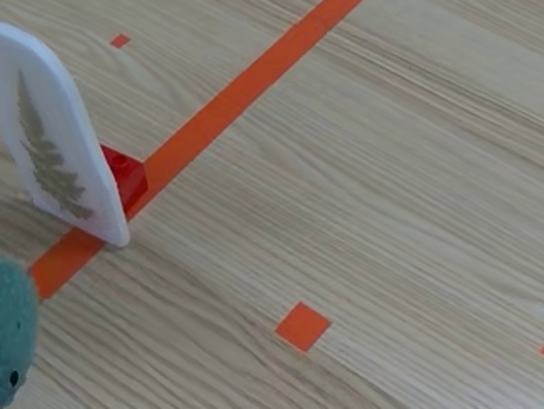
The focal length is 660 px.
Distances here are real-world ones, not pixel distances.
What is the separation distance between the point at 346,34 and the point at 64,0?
0.575 feet

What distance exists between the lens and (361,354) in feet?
0.97

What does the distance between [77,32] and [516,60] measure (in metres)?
0.27

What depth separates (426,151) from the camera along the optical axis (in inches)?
14.25

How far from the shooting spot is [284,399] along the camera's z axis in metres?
0.28

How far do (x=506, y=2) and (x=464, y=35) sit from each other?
0.154 feet

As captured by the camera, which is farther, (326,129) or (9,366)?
(326,129)

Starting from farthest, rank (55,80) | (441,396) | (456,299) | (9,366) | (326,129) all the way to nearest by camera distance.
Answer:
(326,129) > (456,299) > (441,396) > (55,80) > (9,366)

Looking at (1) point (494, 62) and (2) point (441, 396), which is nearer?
(2) point (441, 396)

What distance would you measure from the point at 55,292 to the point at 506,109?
265 mm

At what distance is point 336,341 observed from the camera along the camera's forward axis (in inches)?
11.79

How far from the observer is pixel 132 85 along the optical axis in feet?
1.29

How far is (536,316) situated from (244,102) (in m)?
0.20

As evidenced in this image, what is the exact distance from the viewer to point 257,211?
342 mm

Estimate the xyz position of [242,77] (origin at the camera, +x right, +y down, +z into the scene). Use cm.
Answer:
(-1.6, -7.3, 39.6)

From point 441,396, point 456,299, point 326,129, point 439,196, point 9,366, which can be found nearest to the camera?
point 9,366

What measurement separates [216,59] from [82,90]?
7.8cm

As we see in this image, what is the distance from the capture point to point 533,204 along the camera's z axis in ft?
1.11

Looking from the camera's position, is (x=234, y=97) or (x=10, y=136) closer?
(x=10, y=136)

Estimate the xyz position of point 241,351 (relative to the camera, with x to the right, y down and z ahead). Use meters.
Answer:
(-0.014, 0.067, 0.298)

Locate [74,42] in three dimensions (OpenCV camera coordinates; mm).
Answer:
(-115, -94, 413)

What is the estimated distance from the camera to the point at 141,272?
1.060 feet

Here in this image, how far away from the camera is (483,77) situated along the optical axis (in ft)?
1.29
